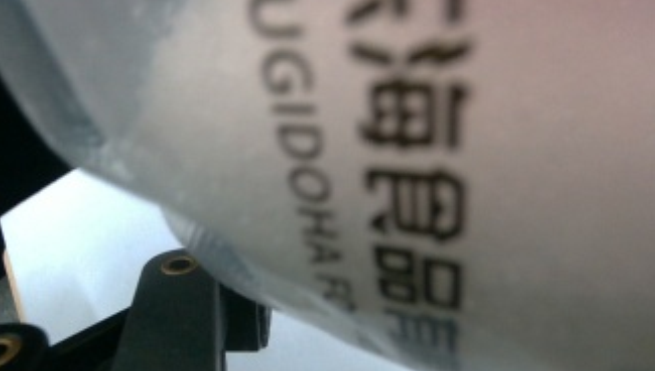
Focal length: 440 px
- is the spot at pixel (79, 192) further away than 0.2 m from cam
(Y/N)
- Y
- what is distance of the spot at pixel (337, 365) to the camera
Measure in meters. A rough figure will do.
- 0.20 m
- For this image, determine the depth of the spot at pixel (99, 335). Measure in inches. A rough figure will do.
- 3 in
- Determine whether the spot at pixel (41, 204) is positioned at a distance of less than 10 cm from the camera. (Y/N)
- N
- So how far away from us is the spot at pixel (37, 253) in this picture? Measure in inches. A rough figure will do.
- 12 in
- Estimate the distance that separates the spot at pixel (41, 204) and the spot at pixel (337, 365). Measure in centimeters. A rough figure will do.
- 27 cm
